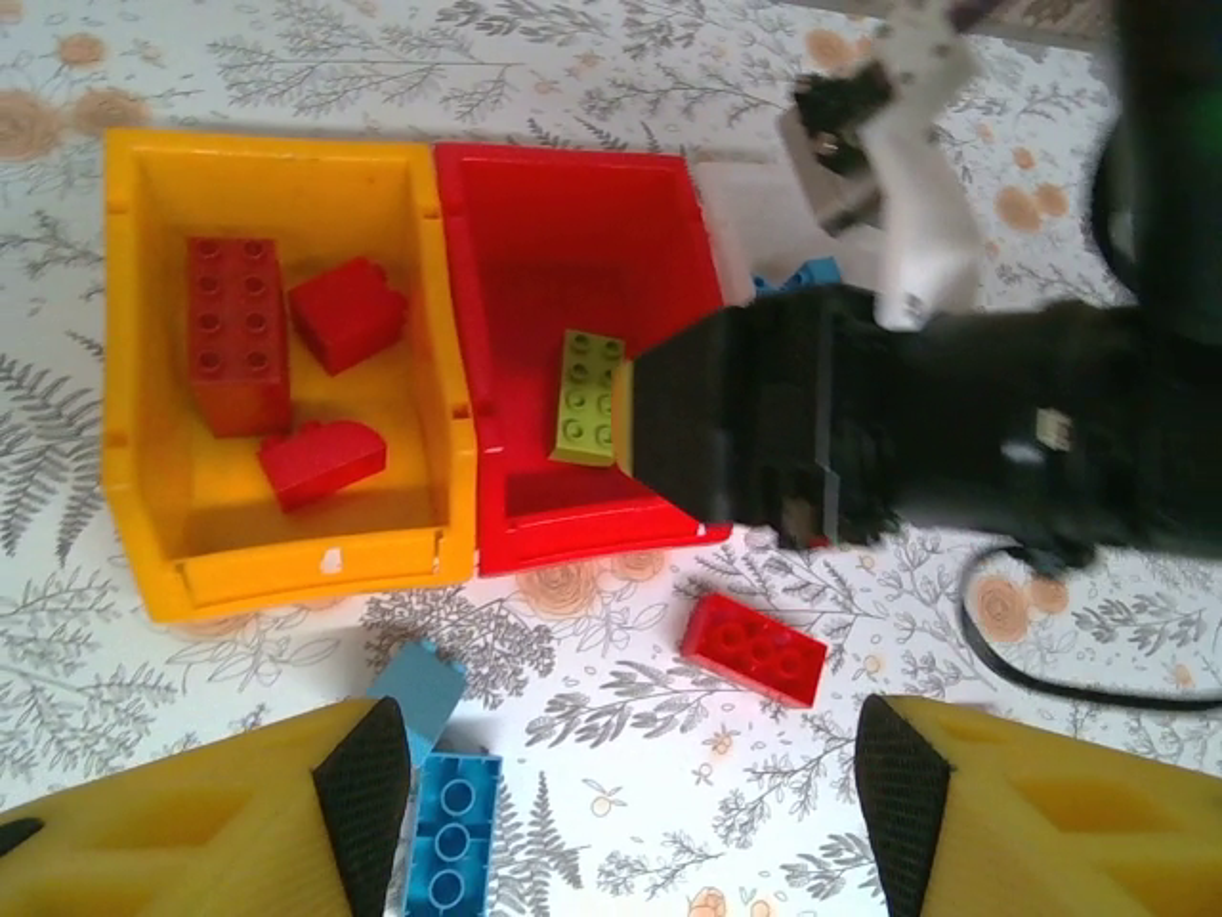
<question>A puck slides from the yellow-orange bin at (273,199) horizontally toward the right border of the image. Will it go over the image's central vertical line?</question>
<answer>yes</answer>
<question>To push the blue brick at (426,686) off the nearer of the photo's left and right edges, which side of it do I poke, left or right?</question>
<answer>right</answer>
